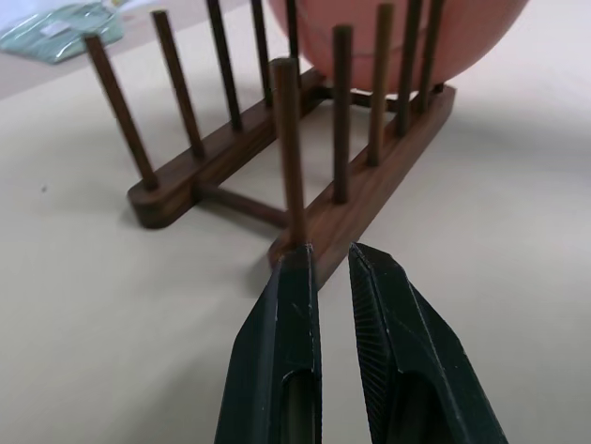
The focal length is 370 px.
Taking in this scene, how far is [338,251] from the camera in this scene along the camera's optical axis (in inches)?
6.70

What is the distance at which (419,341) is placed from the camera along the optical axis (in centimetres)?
6.4

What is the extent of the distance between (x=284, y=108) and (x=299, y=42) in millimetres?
188

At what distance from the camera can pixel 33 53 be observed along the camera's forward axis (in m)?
0.474

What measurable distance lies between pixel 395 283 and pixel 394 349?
1.7 centimetres

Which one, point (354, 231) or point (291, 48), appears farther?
point (291, 48)

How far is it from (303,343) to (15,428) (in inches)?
5.12

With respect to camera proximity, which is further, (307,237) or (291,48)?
(291,48)

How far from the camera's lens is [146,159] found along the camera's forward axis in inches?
7.58

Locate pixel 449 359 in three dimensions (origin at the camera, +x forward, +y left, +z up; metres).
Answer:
(0.062, -0.026, -0.023)

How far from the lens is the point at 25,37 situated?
0.504 m

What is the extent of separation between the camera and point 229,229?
0.202 m

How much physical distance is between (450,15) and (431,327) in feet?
0.677

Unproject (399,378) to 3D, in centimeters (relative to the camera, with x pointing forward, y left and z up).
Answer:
(5.9, -1.7, -2.5)

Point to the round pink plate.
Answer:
(400,37)

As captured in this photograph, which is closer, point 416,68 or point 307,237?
point 307,237

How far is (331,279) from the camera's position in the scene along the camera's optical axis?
172mm

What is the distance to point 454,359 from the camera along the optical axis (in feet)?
0.204
